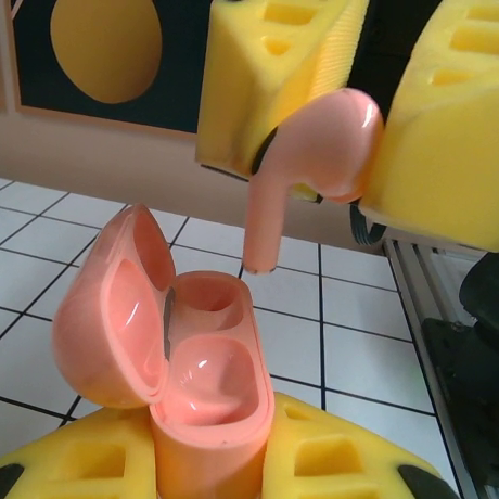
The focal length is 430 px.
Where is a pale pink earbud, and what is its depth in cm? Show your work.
Location: (317, 146)
Endpoints: (246, 222), (379, 110)
Size in the image = sqrt((379 - 246)**2 + (222 - 110)**2) = 174 px
True size ~ 2.6 cm
Depth = focal length * true size / size in the image = 430 * 2.6 / 174 = 6.4 cm
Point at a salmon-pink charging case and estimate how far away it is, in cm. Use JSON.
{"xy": [214, 396], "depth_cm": 7.7}
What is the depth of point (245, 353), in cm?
8.3
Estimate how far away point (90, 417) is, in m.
0.08
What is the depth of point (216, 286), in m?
0.11
